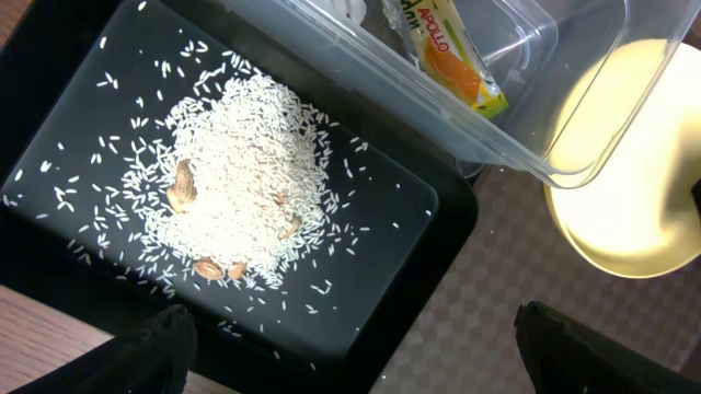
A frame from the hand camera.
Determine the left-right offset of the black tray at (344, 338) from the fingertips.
Left 0.006 metres.
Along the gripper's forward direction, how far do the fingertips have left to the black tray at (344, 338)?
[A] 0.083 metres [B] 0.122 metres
[B] 0.122 metres
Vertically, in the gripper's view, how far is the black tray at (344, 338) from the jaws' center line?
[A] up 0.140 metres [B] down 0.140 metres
[B] down 0.140 metres
